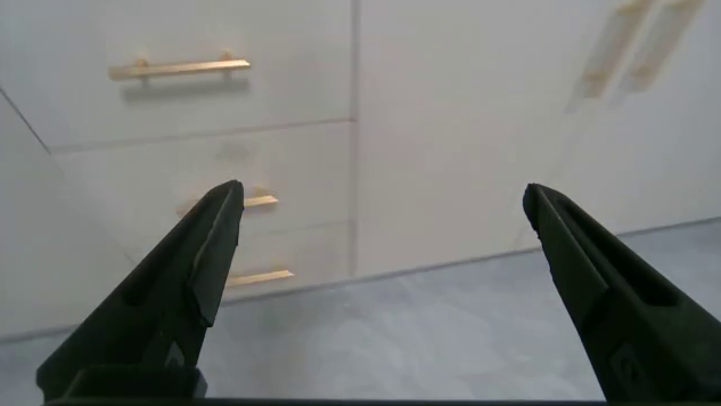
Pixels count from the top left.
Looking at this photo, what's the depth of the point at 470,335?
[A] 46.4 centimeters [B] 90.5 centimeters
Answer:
[B]
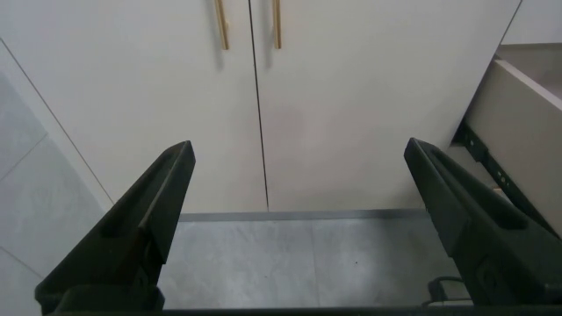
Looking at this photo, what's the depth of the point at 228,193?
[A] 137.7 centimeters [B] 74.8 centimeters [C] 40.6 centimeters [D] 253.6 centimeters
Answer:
[B]
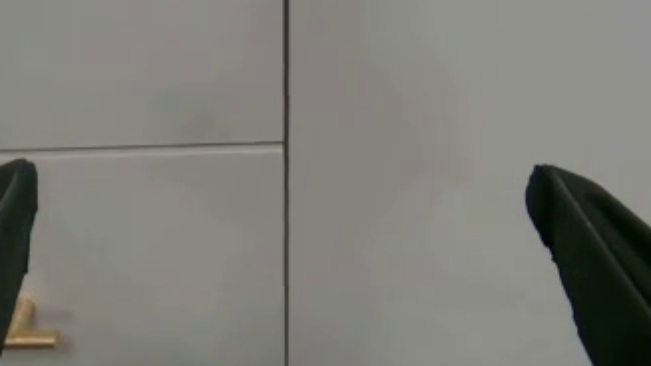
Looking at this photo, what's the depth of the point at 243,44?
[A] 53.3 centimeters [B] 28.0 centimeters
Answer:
[B]
